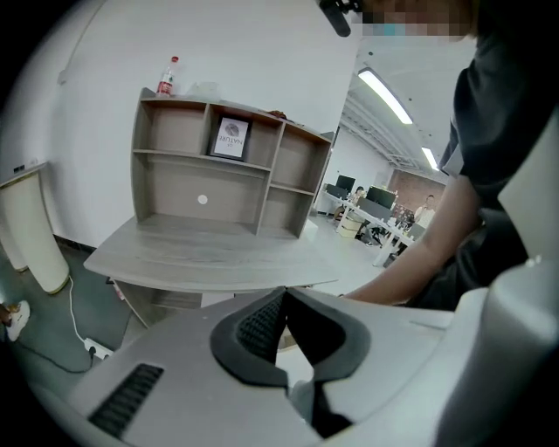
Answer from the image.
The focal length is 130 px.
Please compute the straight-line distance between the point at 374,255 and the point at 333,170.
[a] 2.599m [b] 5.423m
[a] 2.599m
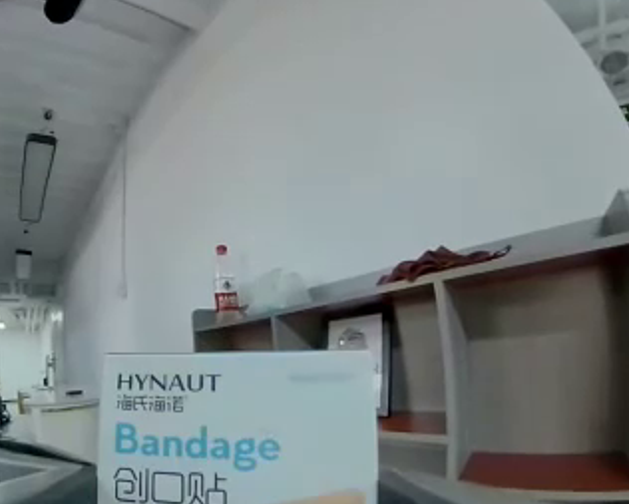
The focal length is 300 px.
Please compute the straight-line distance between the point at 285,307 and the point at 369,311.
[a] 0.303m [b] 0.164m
[b] 0.164m
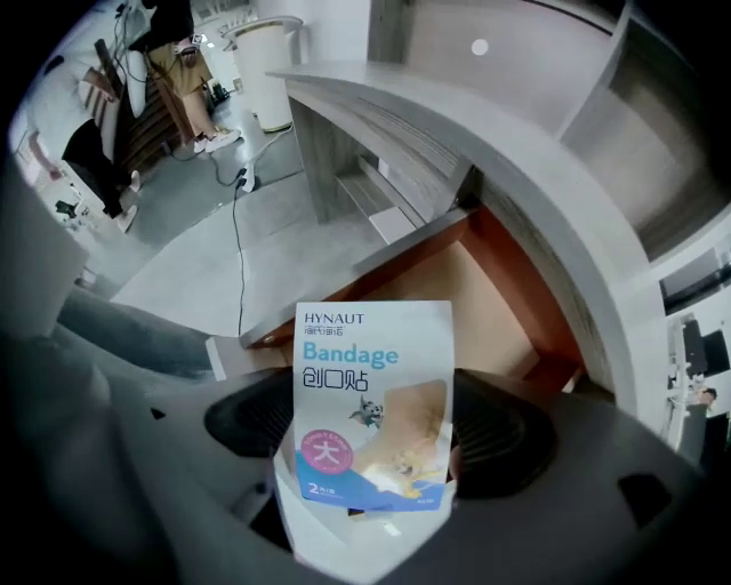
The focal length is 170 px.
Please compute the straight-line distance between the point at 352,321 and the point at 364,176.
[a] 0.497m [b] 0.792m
[b] 0.792m
